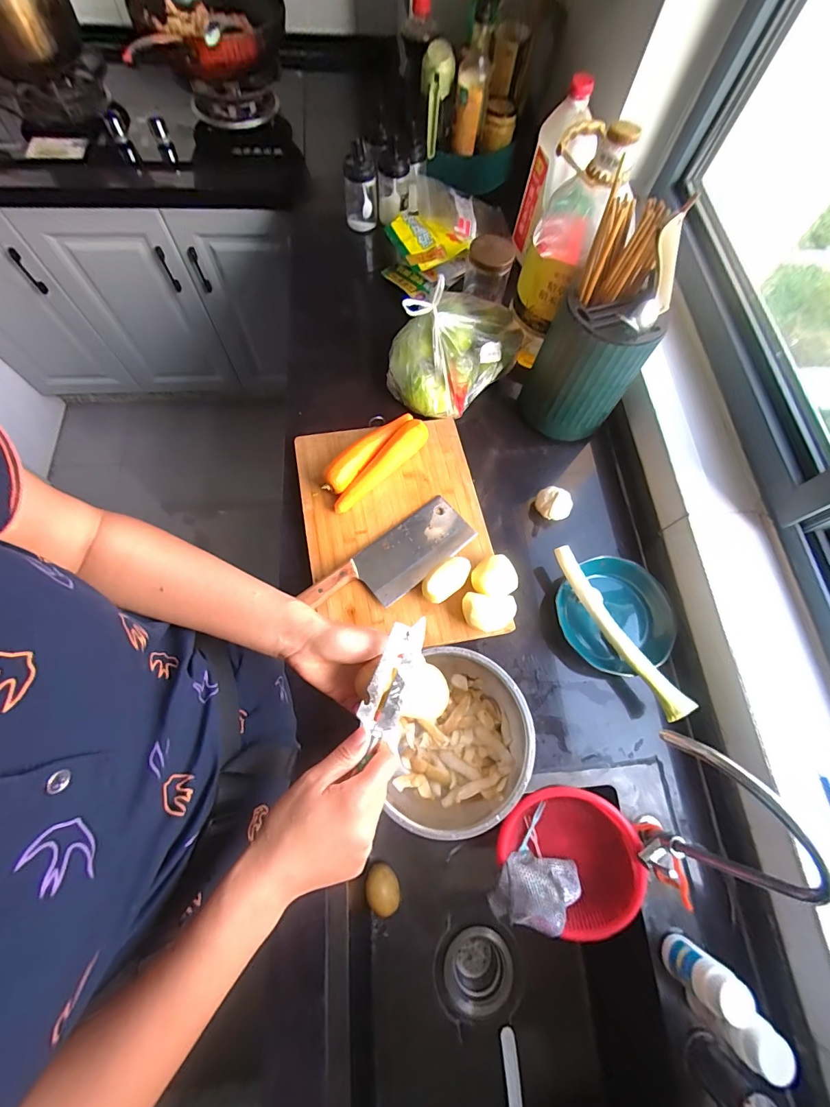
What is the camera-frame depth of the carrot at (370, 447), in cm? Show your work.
Edges: (407, 413), (332, 492)
True size parallel to the image plane: about 16.8 cm
Apparent size = sqrt((407 - 332)^2 + (492 - 413)^2) = 109 px
Focal length: about 420 px
Depth = focal length * true size / apparent size = 420 * 16.8 / 109 = 64.7 cm
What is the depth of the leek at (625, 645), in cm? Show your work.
Edges: (554, 551), (688, 716)
True size parallel to the image plane: about 29.5 cm
Apparent size = sqrt((688 - 554)^2 + (716 - 551)^2) = 213 px
Depth = focal length * true size / apparent size = 420 * 29.5 / 213 = 58.2 cm
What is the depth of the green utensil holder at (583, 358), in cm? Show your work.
Edges: (648, 290), (548, 439)
True size parallel to the image plane: about 27.5 cm
Apparent size = sqrt((648 - 548)^2 + (439 - 290)^2) = 179 px
Depth = focal length * true size / apparent size = 420 * 27.5 / 179 = 64.5 cm
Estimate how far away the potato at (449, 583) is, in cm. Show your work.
Edges: (425, 599), (469, 560)
True size parallel to the image plane: about 8.2 cm
Apparent size = sqrt((469 - 425)^2 + (599 - 560)^2) = 59 px
Depth = focal length * true size / apparent size = 420 * 8.2 / 59 = 58.4 cm
